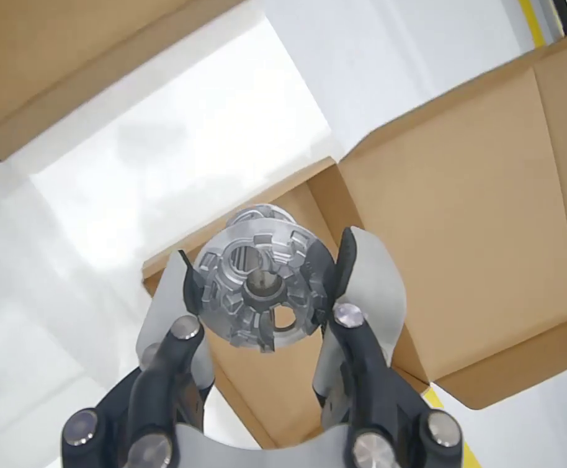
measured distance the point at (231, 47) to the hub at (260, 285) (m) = 0.294
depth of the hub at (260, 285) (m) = 0.115
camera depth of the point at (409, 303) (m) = 0.341
